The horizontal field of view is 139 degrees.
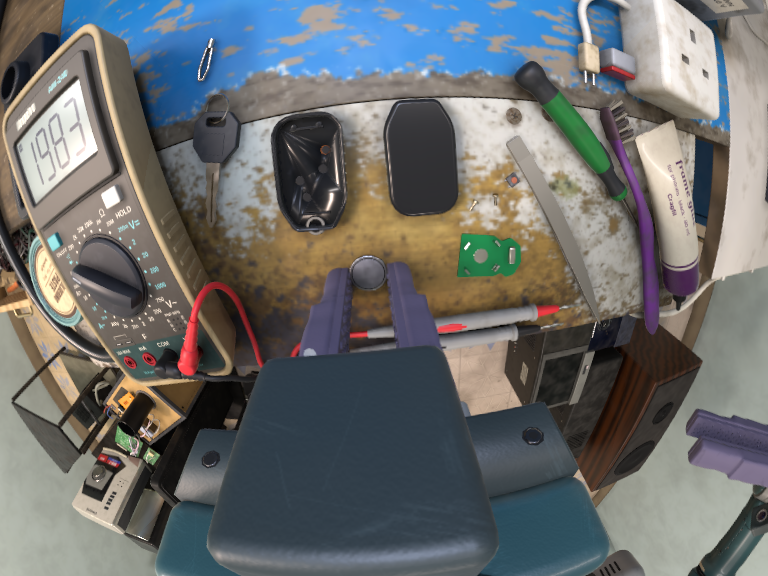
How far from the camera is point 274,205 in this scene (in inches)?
5.89

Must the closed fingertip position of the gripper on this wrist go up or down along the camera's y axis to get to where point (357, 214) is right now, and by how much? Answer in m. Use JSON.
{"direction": "up", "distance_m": 0.032}

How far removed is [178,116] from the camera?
0.12 metres

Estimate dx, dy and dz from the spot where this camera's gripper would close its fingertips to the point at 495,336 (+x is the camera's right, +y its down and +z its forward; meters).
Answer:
(0.074, 0.034, 0.010)

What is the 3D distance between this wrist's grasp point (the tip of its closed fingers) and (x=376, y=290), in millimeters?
8

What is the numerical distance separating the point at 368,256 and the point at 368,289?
19mm

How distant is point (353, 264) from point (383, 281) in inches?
0.72

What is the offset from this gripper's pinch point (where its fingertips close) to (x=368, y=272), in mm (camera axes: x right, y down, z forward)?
(0, -3, -5)

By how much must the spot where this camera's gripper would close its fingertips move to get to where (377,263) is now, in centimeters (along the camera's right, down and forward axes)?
(0.5, -0.8, -0.7)

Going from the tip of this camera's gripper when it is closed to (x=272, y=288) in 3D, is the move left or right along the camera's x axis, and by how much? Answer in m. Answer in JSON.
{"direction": "left", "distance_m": 0.054}

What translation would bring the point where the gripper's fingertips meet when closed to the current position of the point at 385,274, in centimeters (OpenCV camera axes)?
(0.9, -0.2, -0.3)

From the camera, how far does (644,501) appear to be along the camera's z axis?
1337mm

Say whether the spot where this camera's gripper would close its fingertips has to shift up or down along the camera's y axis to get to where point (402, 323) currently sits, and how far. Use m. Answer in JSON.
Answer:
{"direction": "down", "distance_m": 0.018}

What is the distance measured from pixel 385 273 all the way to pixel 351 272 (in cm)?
1.8

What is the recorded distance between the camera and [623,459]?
954 mm

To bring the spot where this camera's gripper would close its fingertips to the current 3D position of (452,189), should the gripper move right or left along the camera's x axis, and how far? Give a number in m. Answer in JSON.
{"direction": "right", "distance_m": 0.041}

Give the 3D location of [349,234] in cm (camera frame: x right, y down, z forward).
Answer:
(-1.8, -2.7, 15.8)

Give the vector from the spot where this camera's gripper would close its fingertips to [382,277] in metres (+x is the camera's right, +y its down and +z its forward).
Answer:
(0.007, -0.001, -0.003)

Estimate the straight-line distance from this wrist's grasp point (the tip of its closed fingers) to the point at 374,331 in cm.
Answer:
3.0

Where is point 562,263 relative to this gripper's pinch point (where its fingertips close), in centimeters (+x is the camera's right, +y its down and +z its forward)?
(11.7, -1.0, 0.2)
